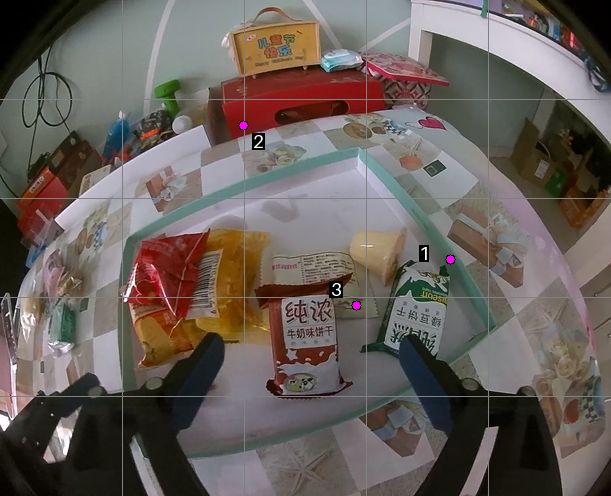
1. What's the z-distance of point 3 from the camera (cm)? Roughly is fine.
17 cm
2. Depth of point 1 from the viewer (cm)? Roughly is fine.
17 cm
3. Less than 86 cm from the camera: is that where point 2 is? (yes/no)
yes
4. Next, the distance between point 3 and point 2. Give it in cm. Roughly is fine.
39 cm
